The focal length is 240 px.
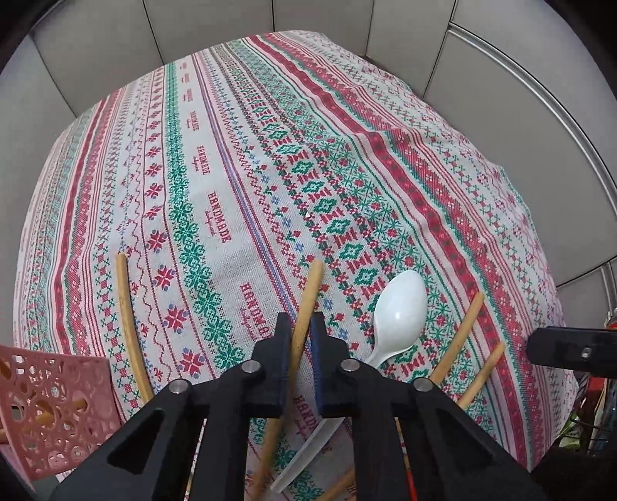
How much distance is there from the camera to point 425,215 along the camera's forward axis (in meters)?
0.15

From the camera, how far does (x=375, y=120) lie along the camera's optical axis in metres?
0.20

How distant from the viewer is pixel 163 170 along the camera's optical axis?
0.583 feet

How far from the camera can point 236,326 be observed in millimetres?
129

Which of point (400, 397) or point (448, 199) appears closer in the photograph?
point (400, 397)

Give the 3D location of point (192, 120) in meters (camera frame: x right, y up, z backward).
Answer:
(-0.117, 0.150, -0.202)

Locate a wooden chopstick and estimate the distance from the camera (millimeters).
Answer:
[308, 301], 131 millimeters

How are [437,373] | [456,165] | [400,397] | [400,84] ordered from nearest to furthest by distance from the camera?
[400,397]
[437,373]
[456,165]
[400,84]

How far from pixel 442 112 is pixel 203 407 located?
0.90 m

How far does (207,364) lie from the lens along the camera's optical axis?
0.12 meters

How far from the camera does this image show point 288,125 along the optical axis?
18.9 centimetres

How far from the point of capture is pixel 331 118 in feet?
0.64

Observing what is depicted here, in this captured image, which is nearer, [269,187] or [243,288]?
[243,288]

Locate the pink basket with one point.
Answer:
[53,408]

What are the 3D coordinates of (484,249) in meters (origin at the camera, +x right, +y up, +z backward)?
(0.146, 0.008, -0.147)

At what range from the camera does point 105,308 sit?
0.420 feet

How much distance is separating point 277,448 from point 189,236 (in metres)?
0.15

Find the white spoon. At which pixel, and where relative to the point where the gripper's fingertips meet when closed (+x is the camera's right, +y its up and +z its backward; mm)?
[397, 312], offset (53, 6, 11)

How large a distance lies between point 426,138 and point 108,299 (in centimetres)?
30.5

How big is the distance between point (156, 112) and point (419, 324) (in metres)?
0.35
